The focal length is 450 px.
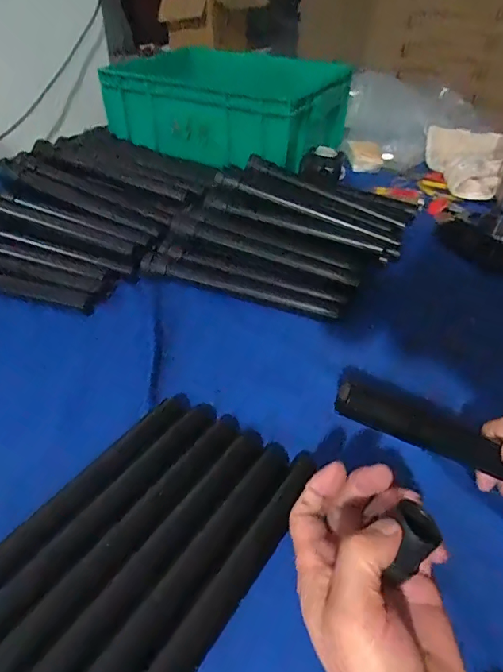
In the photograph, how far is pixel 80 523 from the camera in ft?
1.040

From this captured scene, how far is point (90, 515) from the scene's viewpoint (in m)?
0.324

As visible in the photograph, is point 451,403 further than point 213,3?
No

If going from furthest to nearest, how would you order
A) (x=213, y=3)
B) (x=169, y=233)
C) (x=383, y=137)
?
(x=213, y=3), (x=383, y=137), (x=169, y=233)

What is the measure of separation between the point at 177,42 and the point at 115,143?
51.13 inches

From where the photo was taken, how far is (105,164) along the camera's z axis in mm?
680

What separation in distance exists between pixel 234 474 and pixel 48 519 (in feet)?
0.446

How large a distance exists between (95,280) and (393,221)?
16.31 inches

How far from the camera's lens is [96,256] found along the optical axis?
1.912 ft

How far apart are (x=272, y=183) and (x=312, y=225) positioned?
10.4cm

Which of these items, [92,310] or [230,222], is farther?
[230,222]

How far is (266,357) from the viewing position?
0.477 m

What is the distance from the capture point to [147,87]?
2.670 ft

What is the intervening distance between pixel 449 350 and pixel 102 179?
0.521m

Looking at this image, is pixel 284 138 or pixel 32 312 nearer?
pixel 32 312

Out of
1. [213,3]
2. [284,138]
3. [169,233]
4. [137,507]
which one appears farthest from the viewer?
[213,3]

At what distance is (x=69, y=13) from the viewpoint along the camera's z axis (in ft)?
3.515

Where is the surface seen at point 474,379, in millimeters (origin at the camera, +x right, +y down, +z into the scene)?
(230, 44, 463)

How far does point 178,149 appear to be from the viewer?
869mm

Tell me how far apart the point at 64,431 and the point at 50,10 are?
43.21 inches

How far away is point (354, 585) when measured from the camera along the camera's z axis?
215mm

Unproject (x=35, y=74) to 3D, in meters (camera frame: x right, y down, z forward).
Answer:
(-0.529, -0.639, 1.103)

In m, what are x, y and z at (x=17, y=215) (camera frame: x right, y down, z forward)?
(-0.315, -0.162, 0.606)
